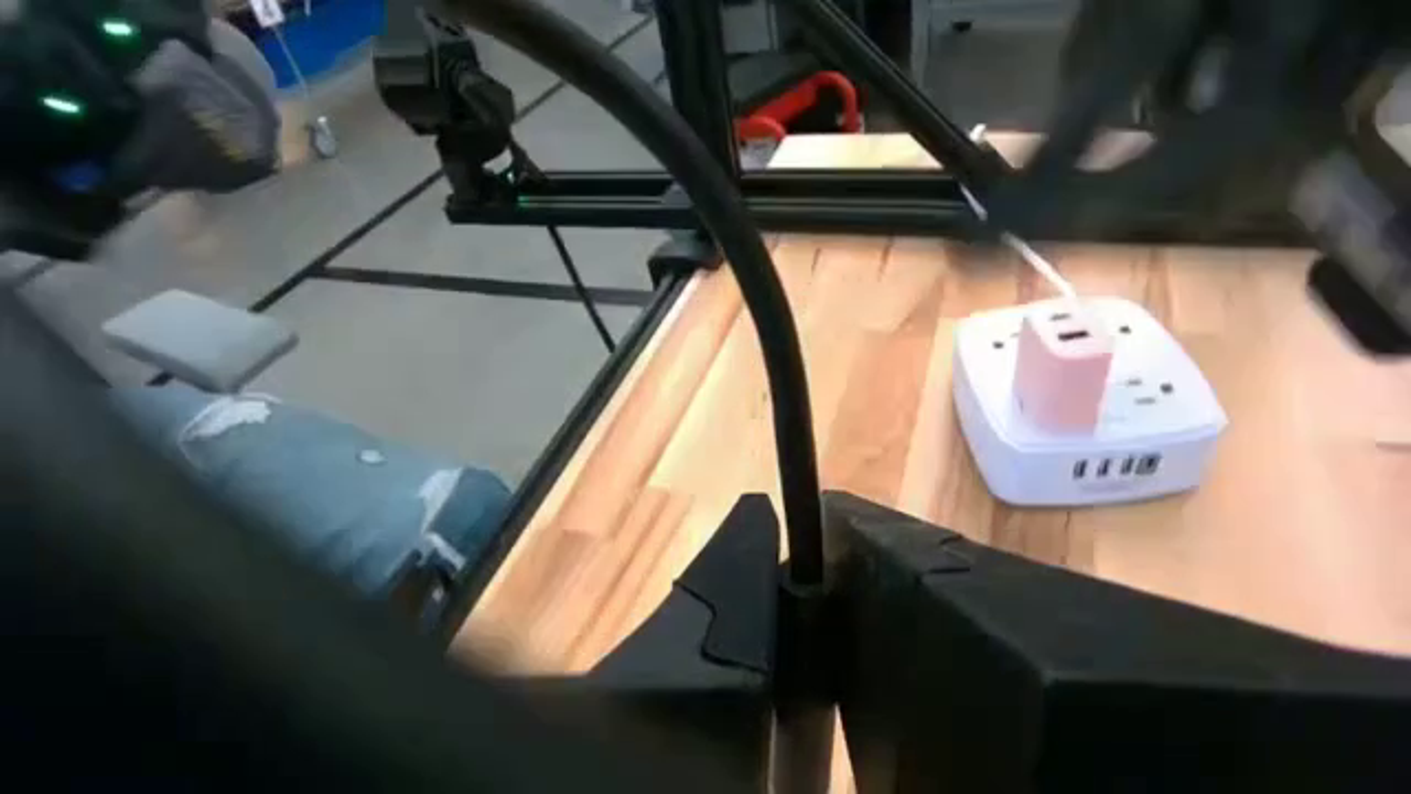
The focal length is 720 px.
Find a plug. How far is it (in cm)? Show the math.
Location: (1065, 340)
Edge pixels: (1055, 431), (1071, 300)
Size in pixels = sqrt((1071 - 1055)^2 + (431 - 300)^2) = 132 px
Actual size: about 5.7 cm
Depth = focal length * actual size / size in pixels = 720 * 5.7 / 132 = 31.1 cm
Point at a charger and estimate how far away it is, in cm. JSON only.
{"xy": [1090, 411], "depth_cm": 30.2}
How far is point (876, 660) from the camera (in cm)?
6.5
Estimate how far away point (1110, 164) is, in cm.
18.8
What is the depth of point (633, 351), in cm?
48.5
